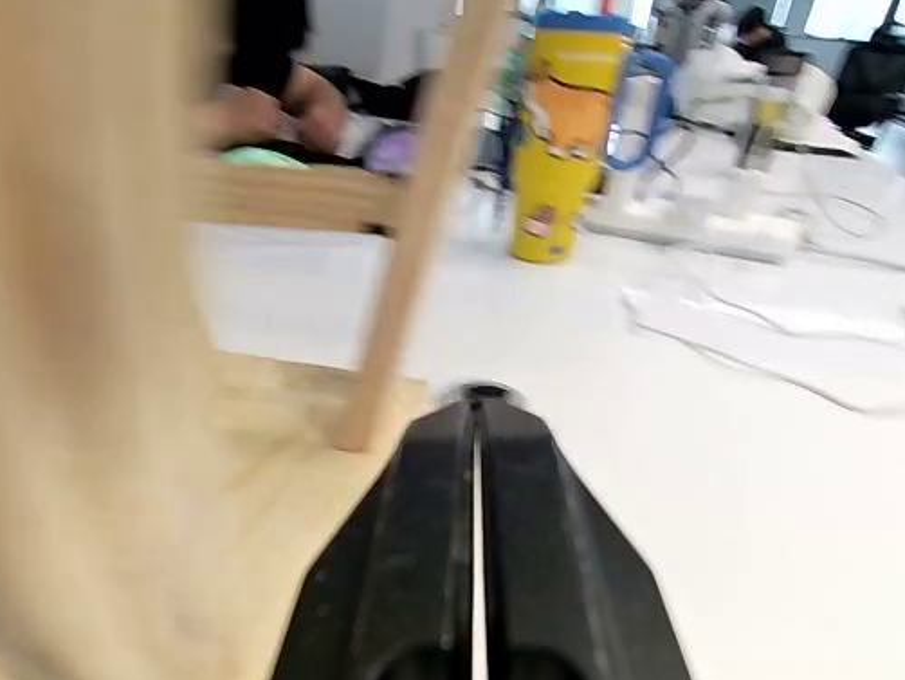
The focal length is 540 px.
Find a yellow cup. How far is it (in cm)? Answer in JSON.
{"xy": [579, 51], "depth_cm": 43.5}
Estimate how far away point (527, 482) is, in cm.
7.0
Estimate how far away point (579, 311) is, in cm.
45.3
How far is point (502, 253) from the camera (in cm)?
56.3
